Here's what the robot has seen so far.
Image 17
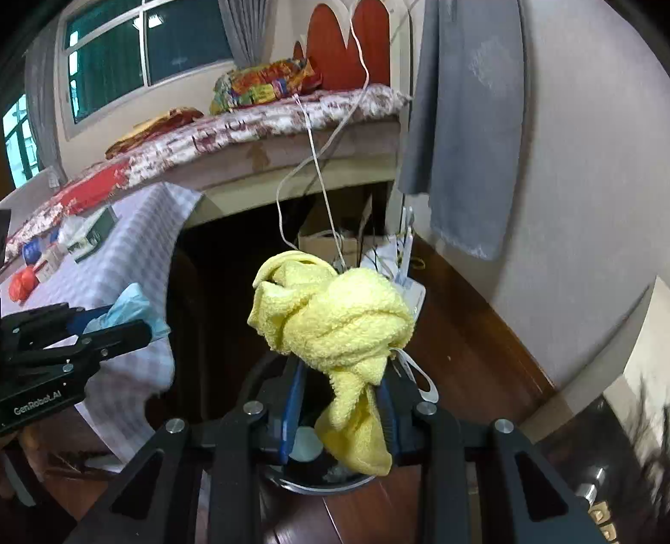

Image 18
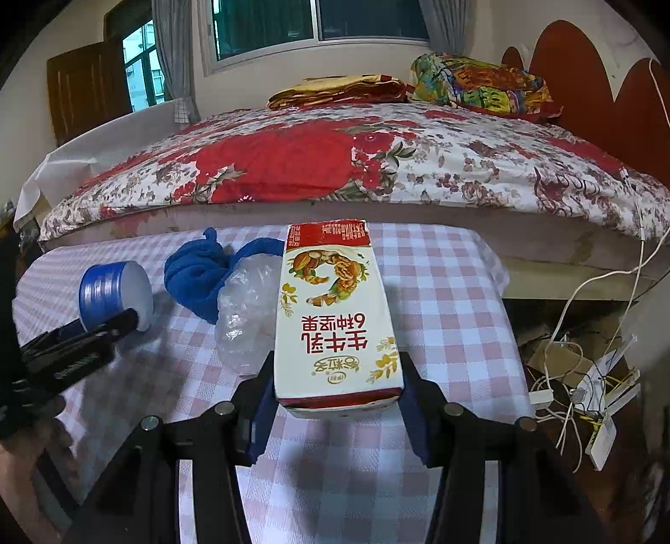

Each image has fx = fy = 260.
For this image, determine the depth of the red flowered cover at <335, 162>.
0.310 meters
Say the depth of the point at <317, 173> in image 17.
0.715 meters
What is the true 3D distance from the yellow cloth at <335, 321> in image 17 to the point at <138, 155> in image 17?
0.751 meters
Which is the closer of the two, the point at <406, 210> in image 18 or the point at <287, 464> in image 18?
the point at <287, 464> in image 18
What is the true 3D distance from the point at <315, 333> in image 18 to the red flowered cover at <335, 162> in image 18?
0.259 meters
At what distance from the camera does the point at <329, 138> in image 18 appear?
0.327 meters
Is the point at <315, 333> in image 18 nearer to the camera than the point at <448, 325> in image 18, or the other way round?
the point at <315, 333> in image 18
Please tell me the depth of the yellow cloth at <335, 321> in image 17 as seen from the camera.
0.091 meters
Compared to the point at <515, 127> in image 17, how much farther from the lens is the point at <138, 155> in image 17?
0.223 meters
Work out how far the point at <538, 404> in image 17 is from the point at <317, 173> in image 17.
0.868 meters
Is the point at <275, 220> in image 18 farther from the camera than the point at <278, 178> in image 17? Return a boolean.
false
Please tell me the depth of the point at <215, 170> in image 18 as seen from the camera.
0.346 meters
